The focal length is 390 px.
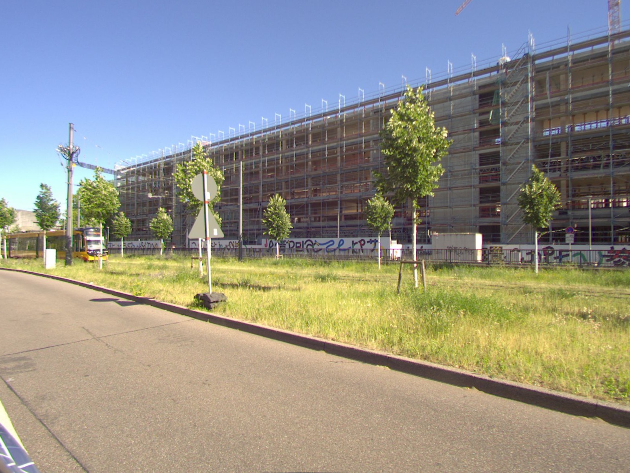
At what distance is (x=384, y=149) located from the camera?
11.0 m

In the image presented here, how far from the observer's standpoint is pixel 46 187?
97.9 ft

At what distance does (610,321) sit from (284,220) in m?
28.2

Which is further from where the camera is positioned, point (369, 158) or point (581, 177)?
point (369, 158)

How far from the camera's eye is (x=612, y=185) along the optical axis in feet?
133

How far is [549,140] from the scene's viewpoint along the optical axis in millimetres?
39798

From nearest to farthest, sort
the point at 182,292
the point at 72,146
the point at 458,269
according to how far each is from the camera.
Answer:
the point at 182,292
the point at 458,269
the point at 72,146

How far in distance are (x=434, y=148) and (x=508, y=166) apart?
37.0 m

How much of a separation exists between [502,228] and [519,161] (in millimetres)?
7007

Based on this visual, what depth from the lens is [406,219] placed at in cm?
4849

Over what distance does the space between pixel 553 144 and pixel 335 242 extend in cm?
2489

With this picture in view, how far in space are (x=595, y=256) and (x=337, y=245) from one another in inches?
975

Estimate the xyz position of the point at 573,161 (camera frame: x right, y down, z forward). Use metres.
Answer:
(24.89, -6.98, 38.39)

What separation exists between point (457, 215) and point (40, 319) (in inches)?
1715

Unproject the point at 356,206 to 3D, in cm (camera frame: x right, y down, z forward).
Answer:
(627, -436, 5956)

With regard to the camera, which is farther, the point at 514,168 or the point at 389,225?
the point at 514,168

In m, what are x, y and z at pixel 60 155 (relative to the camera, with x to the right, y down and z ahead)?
(-17.30, -5.39, 26.33)

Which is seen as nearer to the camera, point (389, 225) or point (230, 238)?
point (389, 225)

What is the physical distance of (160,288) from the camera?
39.4 ft

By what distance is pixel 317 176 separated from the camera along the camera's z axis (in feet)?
191

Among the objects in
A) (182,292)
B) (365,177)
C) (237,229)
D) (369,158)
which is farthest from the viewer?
(237,229)

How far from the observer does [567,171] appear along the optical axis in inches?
1529

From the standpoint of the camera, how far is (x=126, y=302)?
391 inches
